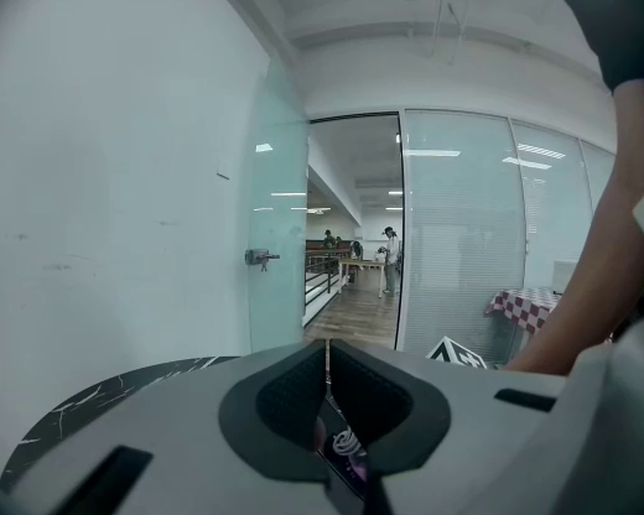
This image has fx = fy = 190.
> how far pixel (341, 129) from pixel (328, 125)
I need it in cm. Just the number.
14
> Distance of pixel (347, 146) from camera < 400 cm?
yep
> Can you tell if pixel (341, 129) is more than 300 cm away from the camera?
nope
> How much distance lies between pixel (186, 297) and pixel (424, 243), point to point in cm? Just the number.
160
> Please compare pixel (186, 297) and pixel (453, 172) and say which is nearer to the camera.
pixel (186, 297)
